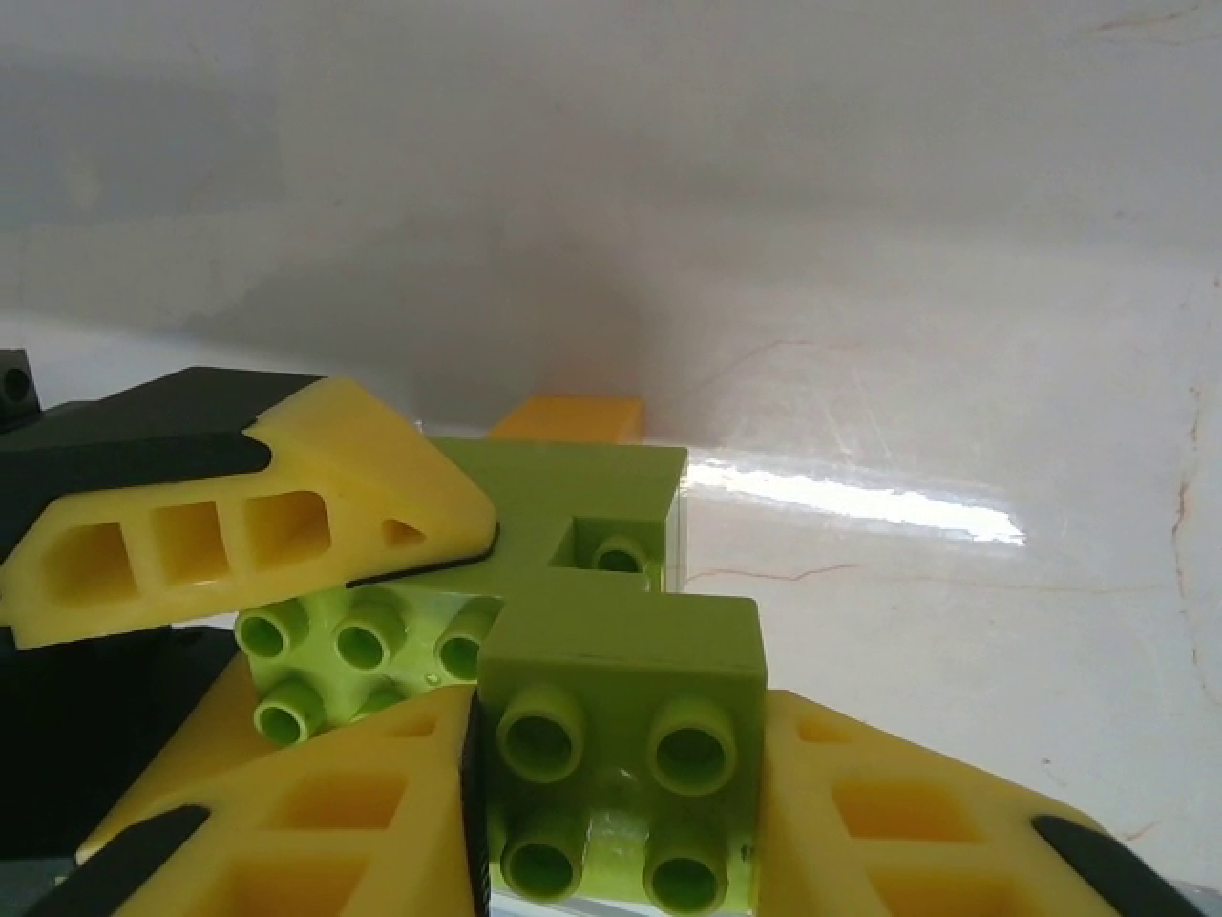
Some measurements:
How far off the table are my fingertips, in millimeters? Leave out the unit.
117
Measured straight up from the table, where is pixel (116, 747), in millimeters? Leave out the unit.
118
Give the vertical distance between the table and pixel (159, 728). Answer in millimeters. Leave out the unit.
113
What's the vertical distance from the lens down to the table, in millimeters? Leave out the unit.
190
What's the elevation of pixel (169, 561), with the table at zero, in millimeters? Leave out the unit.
119
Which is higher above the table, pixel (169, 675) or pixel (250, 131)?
pixel (169, 675)
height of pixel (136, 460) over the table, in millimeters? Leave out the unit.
119
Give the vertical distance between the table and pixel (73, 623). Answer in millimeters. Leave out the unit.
127
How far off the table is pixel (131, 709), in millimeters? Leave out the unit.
111
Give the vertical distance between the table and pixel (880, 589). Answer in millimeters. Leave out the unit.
0
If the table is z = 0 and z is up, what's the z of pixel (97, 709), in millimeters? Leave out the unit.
113
